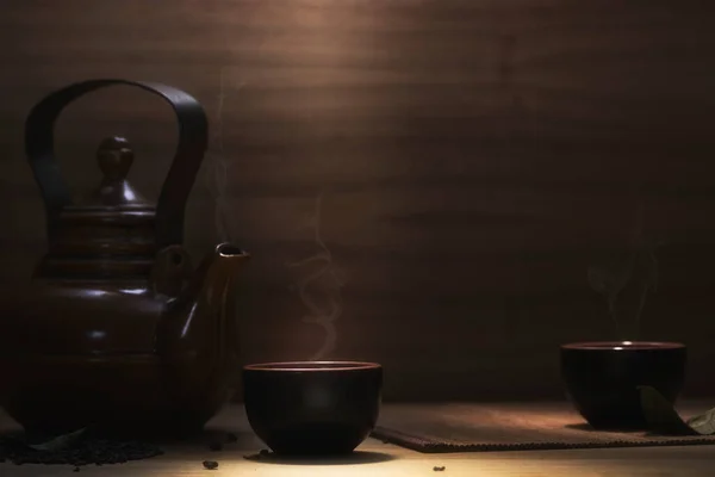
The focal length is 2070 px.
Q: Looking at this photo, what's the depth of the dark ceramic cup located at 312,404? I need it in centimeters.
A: 115.4 cm
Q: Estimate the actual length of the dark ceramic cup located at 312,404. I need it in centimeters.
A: 7.5 cm
